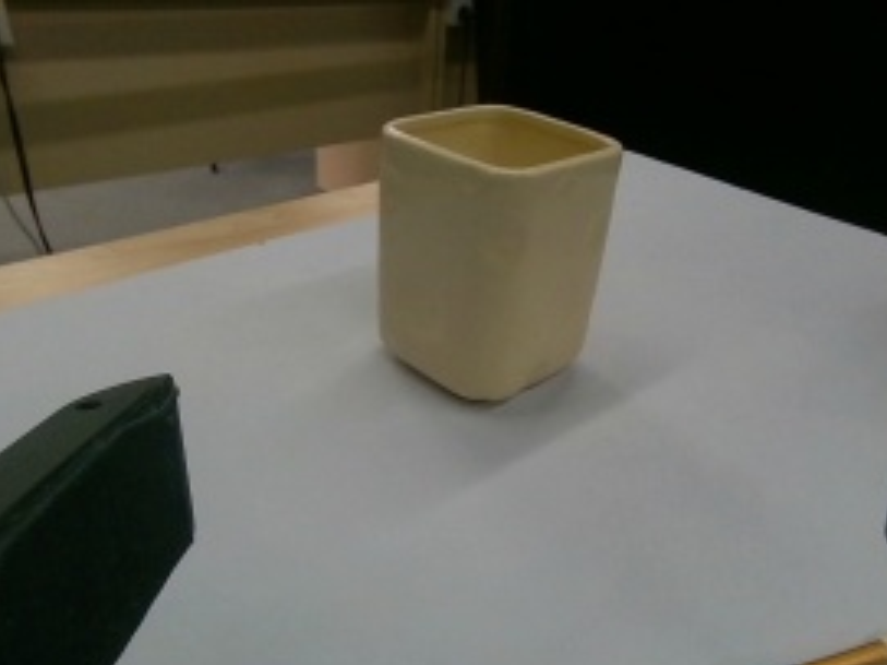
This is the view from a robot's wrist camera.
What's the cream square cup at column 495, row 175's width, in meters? 0.100 meters, roughly.
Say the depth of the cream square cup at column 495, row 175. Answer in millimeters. 264 millimeters or so.
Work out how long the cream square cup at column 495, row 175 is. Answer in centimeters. About 14.1 centimeters, I think.
